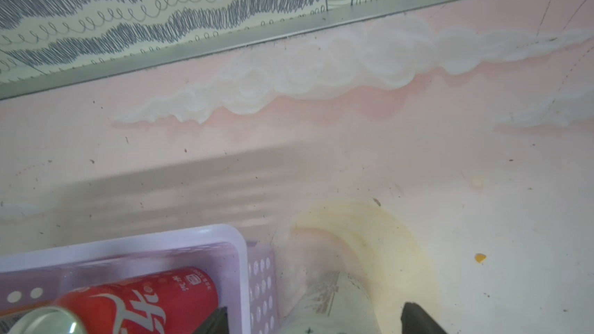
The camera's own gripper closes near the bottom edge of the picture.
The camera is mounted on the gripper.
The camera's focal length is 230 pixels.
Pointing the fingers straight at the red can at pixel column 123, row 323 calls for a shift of 10.7 cm left and 3.4 cm down.
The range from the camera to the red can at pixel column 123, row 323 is 13.0 cm.
